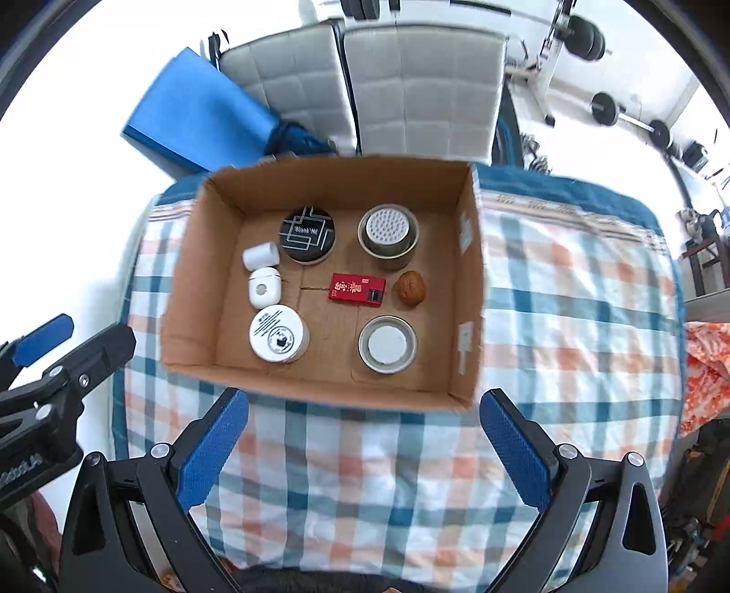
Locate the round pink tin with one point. I can't find the round pink tin in this picture.
Camera-to-white earbud case range? Reply in plain English. I'd say 350 millimetres.
red card box visible? Yes.
